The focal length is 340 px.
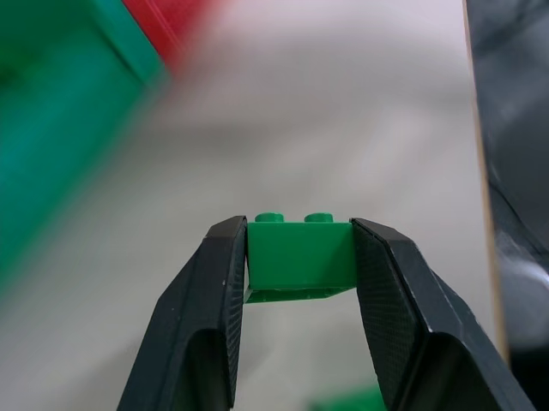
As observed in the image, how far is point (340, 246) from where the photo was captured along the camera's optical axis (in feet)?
0.312

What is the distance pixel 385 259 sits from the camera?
0.073 m

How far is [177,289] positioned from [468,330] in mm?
54

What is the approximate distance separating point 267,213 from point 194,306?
0.040m

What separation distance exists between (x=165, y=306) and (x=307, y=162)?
0.118 metres

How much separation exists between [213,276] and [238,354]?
0.021 meters

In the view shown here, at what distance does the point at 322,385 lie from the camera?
4.12 inches

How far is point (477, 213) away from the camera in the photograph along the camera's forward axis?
0.176 meters

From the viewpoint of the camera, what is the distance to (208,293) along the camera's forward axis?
0.066 metres

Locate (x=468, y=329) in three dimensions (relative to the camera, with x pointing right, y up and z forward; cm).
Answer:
(3.5, -2.2, 6.0)

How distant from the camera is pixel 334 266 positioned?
0.094 m

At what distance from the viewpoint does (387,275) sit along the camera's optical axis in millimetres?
71

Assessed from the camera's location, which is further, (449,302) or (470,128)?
(470,128)

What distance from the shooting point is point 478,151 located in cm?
19.9

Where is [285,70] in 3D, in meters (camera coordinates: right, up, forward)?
(0.007, 0.079, 0.195)

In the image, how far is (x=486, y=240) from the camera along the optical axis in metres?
0.170

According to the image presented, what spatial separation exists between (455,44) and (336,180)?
17.2 centimetres

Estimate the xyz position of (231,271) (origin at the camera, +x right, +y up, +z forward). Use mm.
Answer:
(-9, -13, 71)

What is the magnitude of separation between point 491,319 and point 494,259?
3.2cm
